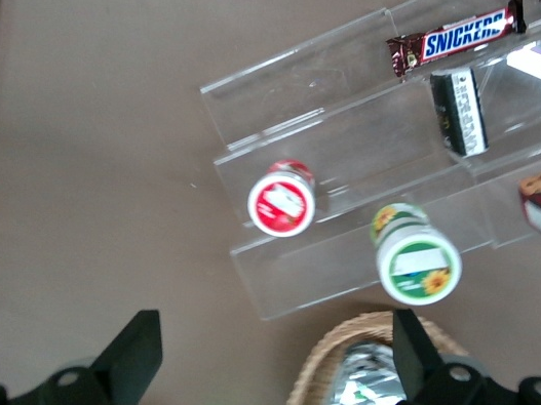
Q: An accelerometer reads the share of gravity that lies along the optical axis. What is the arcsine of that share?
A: about 72 deg
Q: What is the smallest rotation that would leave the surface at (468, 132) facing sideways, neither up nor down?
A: about 88 deg
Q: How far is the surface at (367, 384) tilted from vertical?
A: about 84 deg
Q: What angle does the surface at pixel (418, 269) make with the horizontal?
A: about 2 deg
